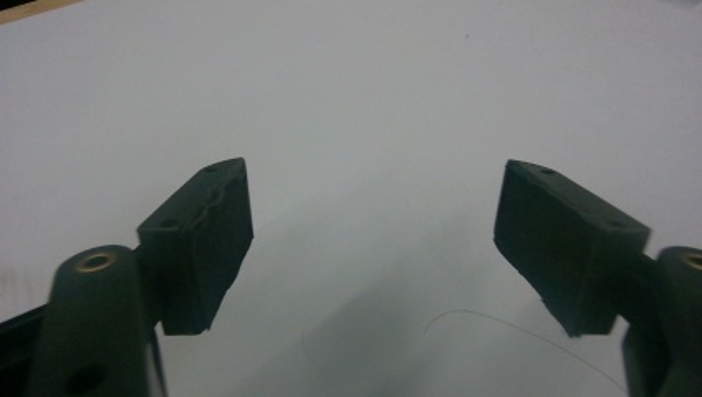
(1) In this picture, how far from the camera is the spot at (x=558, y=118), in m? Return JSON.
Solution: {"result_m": 0.184}
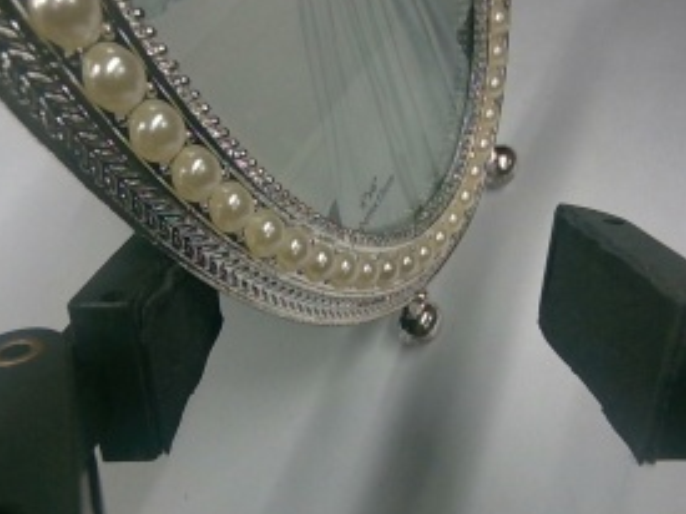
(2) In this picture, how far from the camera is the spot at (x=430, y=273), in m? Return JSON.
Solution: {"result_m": 0.125}
